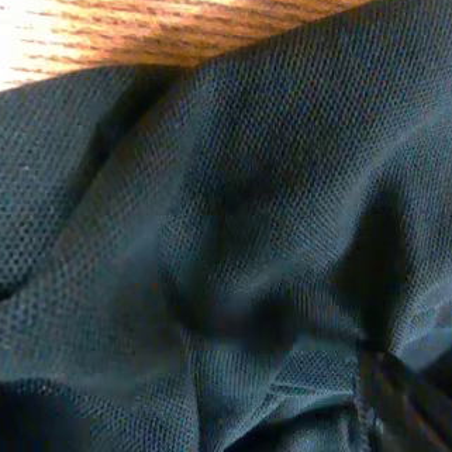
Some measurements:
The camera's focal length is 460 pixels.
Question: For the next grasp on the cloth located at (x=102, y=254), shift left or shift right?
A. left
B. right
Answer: A

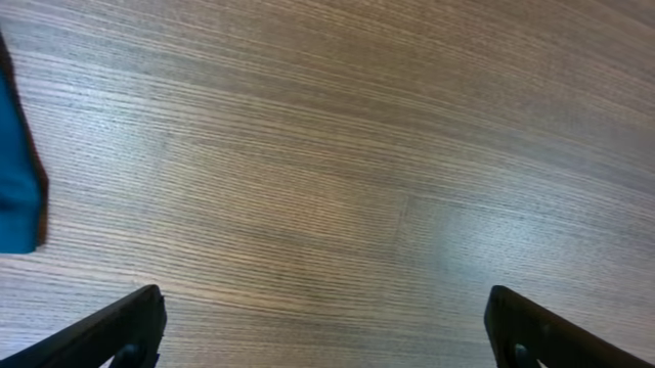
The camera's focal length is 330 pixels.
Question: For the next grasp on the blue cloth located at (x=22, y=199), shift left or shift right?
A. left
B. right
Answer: A

